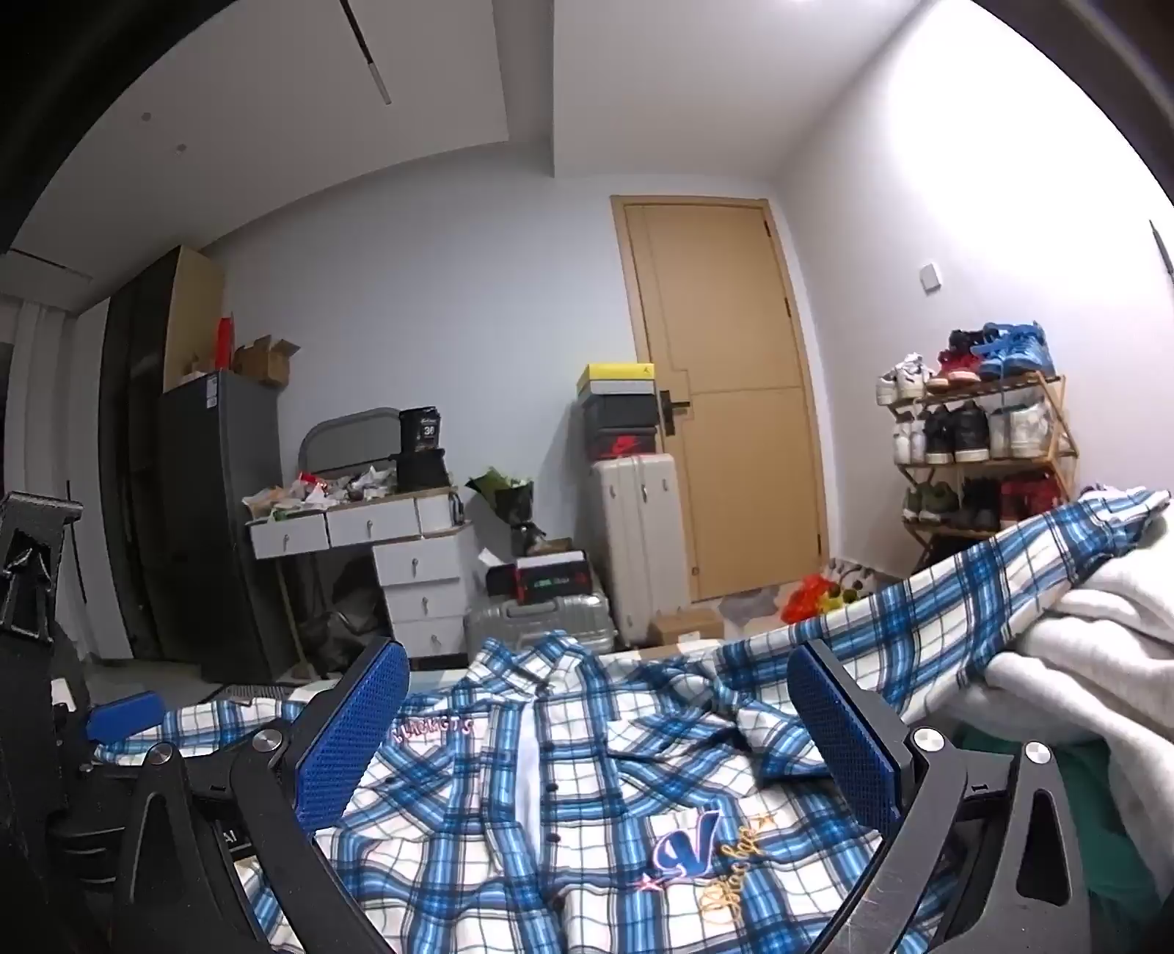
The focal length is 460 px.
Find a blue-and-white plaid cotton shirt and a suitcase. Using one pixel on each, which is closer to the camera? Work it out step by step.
Blue-and-white plaid cotton shirt: at (679, 816), depth ≈ 31.0 cm
Suitcase: at (637, 494), depth ≈ 155.4 cm
Depths: 31.0 < 155.4
Closer to the camera: blue-and-white plaid cotton shirt
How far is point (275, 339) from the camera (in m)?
1.79
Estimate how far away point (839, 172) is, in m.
1.46
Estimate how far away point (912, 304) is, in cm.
131.9
